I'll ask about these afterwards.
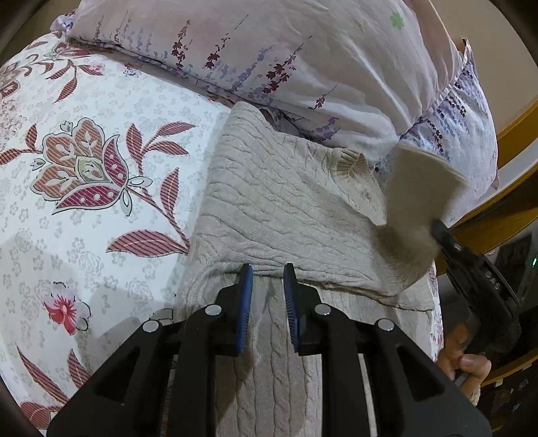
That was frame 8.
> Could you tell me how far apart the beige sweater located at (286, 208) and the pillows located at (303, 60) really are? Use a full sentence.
Measured point to point, the beige sweater located at (286, 208) and the pillows located at (303, 60) are 5.6 in apart.
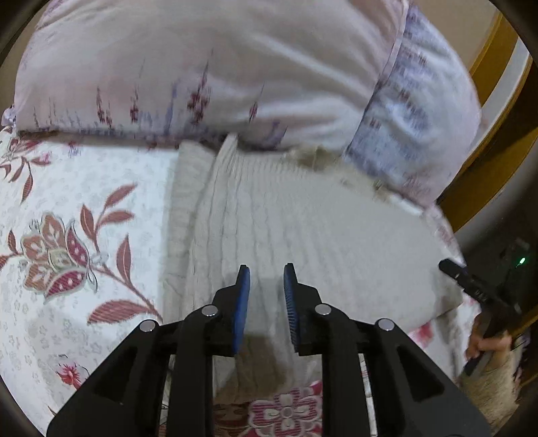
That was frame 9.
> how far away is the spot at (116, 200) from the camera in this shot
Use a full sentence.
In this image, the depth of the spot at (116, 200) is roughly 5.6 in.
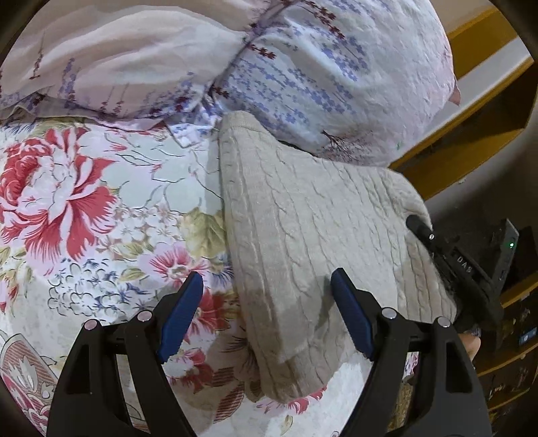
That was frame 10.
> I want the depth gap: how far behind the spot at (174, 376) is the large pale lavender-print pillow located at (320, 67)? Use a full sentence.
From the viewpoint, the large pale lavender-print pillow located at (320, 67) is farther than the spot at (174, 376) by approximately 3.8 in.
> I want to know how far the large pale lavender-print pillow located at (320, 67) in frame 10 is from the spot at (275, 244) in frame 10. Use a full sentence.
The large pale lavender-print pillow located at (320, 67) in frame 10 and the spot at (275, 244) in frame 10 are 7.9 in apart.
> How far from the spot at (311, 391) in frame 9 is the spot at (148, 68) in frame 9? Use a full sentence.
Going straight from the spot at (148, 68) in frame 9 to the spot at (311, 391) in frame 9 covers 11.2 in.
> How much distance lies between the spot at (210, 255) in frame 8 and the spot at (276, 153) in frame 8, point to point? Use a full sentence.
Measured in 3D, the distance from the spot at (210, 255) in frame 8 to the spot at (276, 153) in frame 8 is 4.8 in.
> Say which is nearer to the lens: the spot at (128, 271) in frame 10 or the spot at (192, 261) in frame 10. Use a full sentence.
Between the spot at (192, 261) in frame 10 and the spot at (128, 271) in frame 10, the nearer to the camera turns out to be the spot at (128, 271) in frame 10.
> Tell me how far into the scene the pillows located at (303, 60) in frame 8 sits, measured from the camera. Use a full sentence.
The camera sees the pillows located at (303, 60) in frame 8 at a depth of 6.0 in.
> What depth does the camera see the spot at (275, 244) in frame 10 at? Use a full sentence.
Measured from the camera, the spot at (275, 244) in frame 10 is 5.2 in away.
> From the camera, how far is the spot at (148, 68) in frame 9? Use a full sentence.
Along the camera's viewing axis, the spot at (148, 68) in frame 9 is 4.7 in out.
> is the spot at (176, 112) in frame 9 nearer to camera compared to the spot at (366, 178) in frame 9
Yep.
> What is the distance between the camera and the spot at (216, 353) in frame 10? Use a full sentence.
Judging by eye, the spot at (216, 353) in frame 10 is 4.5 in from the camera.
